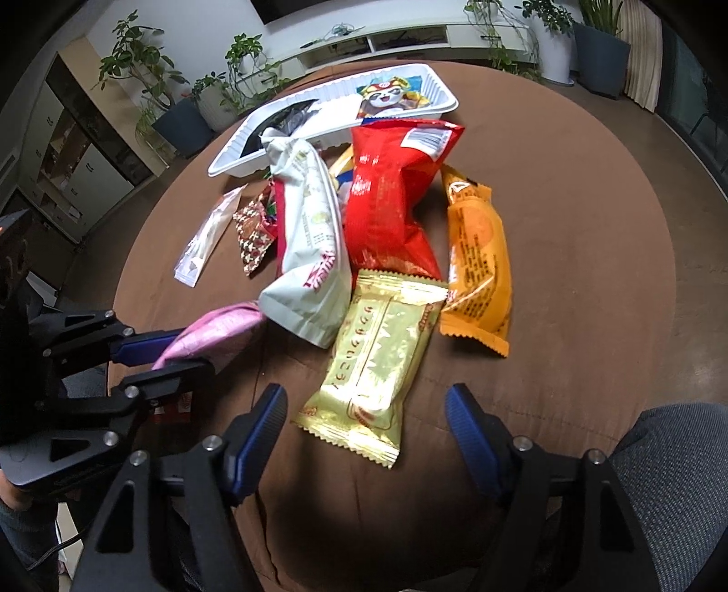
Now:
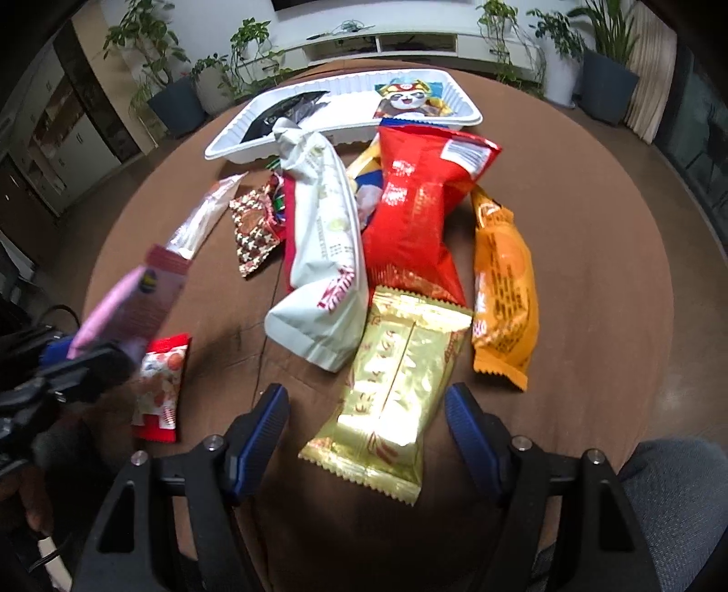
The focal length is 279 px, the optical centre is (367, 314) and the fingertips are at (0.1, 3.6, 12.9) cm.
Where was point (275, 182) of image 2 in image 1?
[269, 189]
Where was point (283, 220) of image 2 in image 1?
[275, 220]
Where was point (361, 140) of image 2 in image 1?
[347, 141]
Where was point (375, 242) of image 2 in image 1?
[349, 229]
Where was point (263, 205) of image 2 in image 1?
[259, 211]
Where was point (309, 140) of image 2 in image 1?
[295, 146]
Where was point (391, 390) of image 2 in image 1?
[368, 359]
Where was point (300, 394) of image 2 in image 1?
[296, 373]
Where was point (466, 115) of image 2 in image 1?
[442, 103]
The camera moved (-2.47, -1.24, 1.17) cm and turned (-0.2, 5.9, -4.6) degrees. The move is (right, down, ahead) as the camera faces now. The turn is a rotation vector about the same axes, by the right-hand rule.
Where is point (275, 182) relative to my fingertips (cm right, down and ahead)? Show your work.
In image 1: (269, 189)
Lens distortion: noticeable, but triangulation still works here
With the camera's turn undone = (269, 189) rotated by (0.2, -5.9, 4.6) degrees = (246, 174)
Shift in x = 246 - 275 = -29 px
Pixels from centre = 246 - 367 = -121 px
Depth = (focal length * move right - pixels from centre * move ahead) / shift = (279 * (-2.47) - (-121) * 1.17) / (-29) = (-689.13 - (-141.57)) / (-29) = -547.56 / (-29) = 18.9 cm
Right of the camera ~ -7.1 cm
Down from the camera ~ -10.2 cm
Offset = (right, down, depth) - fingertips = (-7.1, -10.2, 18.9) - (0.1, 3.6, 12.9) = (-7.2, -13.8, 6.0) cm
Would the fingertips close on that exact spot? no
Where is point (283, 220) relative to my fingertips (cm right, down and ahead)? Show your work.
In image 1: (275, 220)
Lens distortion: small
With the camera's turn undone = (275, 220) rotated by (0.2, -5.9, 4.6) degrees = (250, 207)
Shift in x = 250 - 283 = -33 px
Pixels from centre = 250 - 367 = -117 px
Depth = (focal length * move right - pixels from centre * move ahead) / shift = (279 * (-2.47) - (-117) * 1.17) / (-33) = (-689.13 - (-136.89)) / (-33) = -552.24 / (-33) = 16.7 cm
Right of the camera ~ -5.4 cm
Down from the camera ~ -6.1 cm
Offset = (right, down, depth) - fingertips = (-5.4, -6.1, 16.7) - (0.1, 3.6, 12.9) = (-5.5, -9.7, 3.8) cm
Would the fingertips close on that exact spot? no
